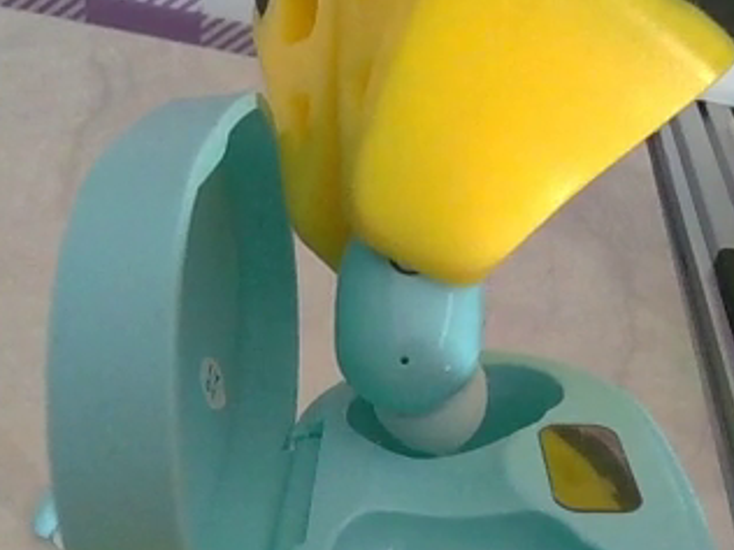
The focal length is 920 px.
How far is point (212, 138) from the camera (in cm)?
6.7
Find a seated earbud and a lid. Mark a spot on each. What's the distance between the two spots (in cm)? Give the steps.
Seated earbud: pixel (407, 330), depth: about 8.9 cm
Lid: pixel (175, 279), depth: about 5.5 cm
Gap in the image plane: about 1.2 cm
Depth gap = 8.9 - 5.5 = 3.4 cm
Distance = sqrt(gap in the image plane^2 + depth gap^2) = sqrt(1.2^2 + 3.4^2) = 3.6 cm
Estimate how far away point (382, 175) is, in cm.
8.5
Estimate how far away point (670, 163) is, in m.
0.649
